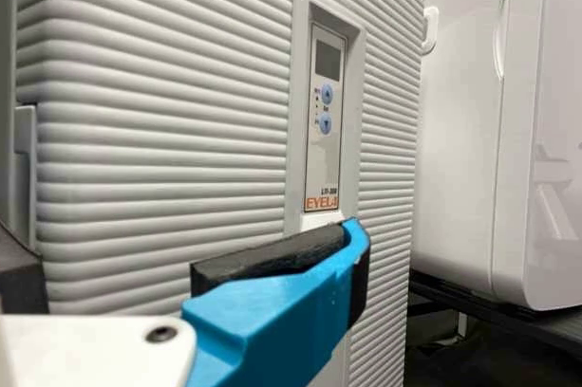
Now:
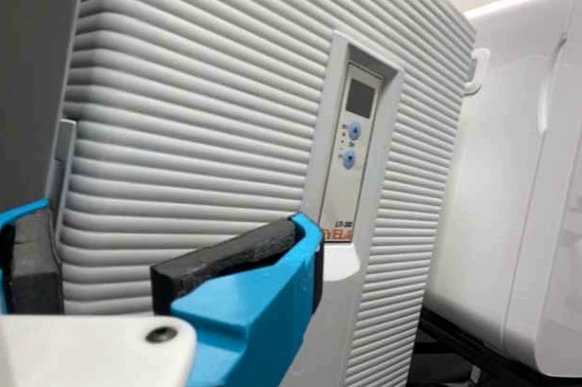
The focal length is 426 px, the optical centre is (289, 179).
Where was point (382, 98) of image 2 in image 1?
[348, 59]
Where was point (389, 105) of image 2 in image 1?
[356, 66]
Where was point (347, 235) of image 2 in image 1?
[333, 202]
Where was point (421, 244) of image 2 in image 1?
[401, 204]
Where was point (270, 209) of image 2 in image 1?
[256, 181]
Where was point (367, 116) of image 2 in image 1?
[337, 78]
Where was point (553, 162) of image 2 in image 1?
[516, 106]
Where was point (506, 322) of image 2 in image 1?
[492, 267]
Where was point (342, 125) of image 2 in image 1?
[314, 89]
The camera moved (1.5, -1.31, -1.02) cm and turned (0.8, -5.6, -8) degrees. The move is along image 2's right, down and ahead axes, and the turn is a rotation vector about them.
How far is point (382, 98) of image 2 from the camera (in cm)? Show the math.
Match in image 1: (348, 59)
Lens distortion: small
With the camera's turn undone = (348, 59) rotated by (-0.8, 5.6, 8) degrees = (407, 75)
Parallax in x = 407 − 382 = 25 px
Pixels from centre = 407 − 289 = 118 px
Depth = (focal length × move right − pixels from centre × move ahead) / parallax = (426 × 1.5 − 118 × (-1.02)) / 25 = (639 − (-120.36)) / 25 = 759.36 / 25 = 30.4 cm
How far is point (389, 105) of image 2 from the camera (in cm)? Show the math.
Match in image 1: (356, 66)
Lens distortion: small
With the camera's turn undone = (356, 66) rotated by (-0.8, 5.6, 8) degrees = (414, 83)
Parallax in x = 414 − 389 = 25 px
Pixels from centre = 414 − 289 = 125 px
Depth = (focal length × move right − pixels from centre × move ahead) / parallax = (426 × 1.5 − 125 × (-1.02)) / 25 = (639 − (-127.5)) / 25 = 766.5 / 25 = 30.7 cm
